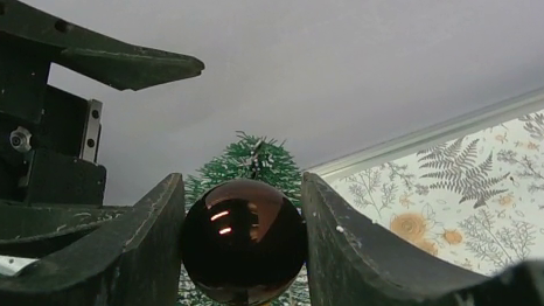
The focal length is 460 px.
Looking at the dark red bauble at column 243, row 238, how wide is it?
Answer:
Around 3.4 cm.
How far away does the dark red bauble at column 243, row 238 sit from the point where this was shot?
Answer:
Around 11.9 cm.
